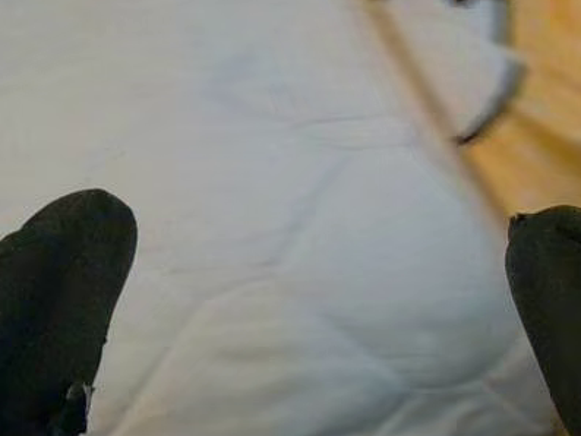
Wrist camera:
Where along the depth axis is the spot at pixel (245, 204), counting from the camera?
~313 millimetres.
Say whether the spot at pixel (498, 215) is located less than 200 millimetres from the camera that shot this. Write 1 for yes and 0 for no.
0
In this picture, how far from the camera is the spot at pixel (486, 198)?
~312 millimetres.
Relative to the camera, is the spot at pixel (70, 56) farther off than the spot at pixel (214, 283)? Write 1 for yes and 0 for no.
1
Any idea how far the spot at pixel (214, 283) is from the spot at pixel (400, 31)?
~206 millimetres.
Is the camera more than 200 millimetres away from the spot at pixel (400, 31)? Write 1 for yes and 0 for no.
1
For this image, determine the depth of the spot at pixel (315, 340).
~290 millimetres.
distance from the spot at pixel (486, 198) to the spot at pixel (70, 56)?
~280 millimetres.
